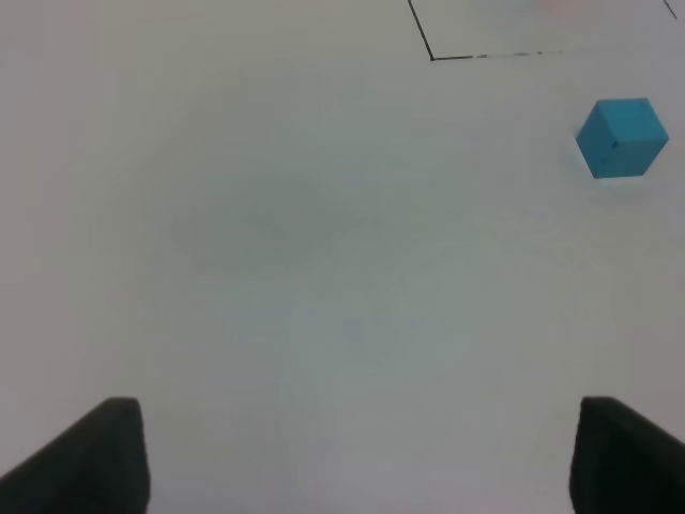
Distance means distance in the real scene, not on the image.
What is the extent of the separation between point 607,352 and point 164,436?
235 millimetres

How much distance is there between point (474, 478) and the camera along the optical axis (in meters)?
0.310

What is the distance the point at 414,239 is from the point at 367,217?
0.105ft

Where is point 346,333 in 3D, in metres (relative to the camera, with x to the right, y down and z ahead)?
(-0.001, 0.039, 0.350)

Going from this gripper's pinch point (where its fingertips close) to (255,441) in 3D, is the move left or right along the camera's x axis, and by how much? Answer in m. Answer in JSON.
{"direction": "left", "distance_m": 0.048}

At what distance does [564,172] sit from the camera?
0.431 meters

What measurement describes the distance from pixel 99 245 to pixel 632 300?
30.6 centimetres

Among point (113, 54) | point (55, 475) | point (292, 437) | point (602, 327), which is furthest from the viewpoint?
point (113, 54)

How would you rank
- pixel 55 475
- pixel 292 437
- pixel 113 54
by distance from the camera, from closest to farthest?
pixel 55 475 → pixel 292 437 → pixel 113 54

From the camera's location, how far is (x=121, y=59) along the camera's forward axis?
0.463m

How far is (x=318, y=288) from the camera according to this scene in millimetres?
365

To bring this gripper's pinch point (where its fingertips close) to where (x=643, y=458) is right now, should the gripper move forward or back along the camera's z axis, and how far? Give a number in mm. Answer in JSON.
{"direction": "back", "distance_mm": 26}

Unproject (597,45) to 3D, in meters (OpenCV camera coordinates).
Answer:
(0.194, -0.168, 0.510)

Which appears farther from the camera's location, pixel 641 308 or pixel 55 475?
pixel 641 308

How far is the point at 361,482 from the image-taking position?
1.001ft

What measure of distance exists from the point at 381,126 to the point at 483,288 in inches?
5.51

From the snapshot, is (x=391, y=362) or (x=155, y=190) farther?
(x=155, y=190)

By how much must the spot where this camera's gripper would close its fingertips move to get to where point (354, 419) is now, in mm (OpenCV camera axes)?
(0, 48, 199)

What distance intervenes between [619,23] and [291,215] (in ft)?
1.082

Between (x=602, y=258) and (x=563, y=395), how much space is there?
0.098 meters

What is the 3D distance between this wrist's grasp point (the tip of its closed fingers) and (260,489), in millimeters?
196

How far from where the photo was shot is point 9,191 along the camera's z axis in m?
0.389

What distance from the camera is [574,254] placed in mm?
393

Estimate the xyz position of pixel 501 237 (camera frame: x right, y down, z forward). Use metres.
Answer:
(0.093, -0.015, 0.396)

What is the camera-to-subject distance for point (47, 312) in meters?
0.344

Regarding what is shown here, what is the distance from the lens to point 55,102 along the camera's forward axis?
43.4 centimetres
